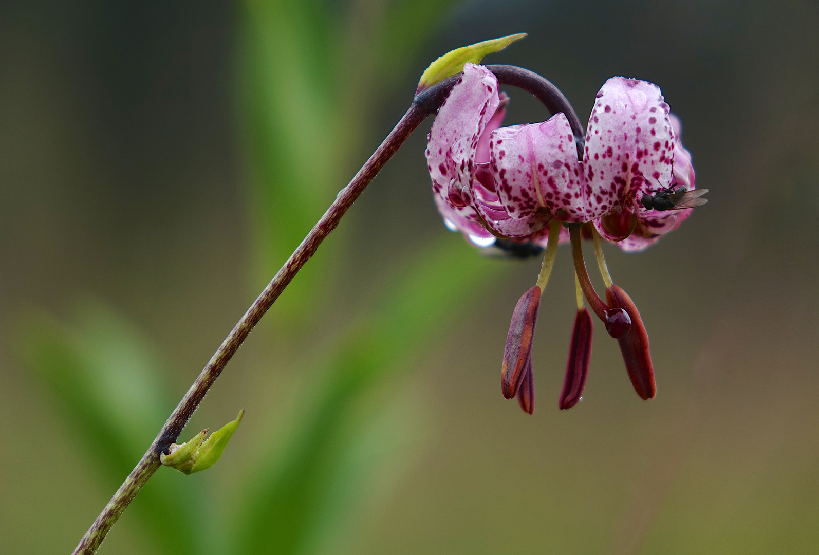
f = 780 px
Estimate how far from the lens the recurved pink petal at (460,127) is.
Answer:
10.1 cm
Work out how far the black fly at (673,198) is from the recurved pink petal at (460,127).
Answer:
2.9 cm
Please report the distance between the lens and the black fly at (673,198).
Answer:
9.9 cm
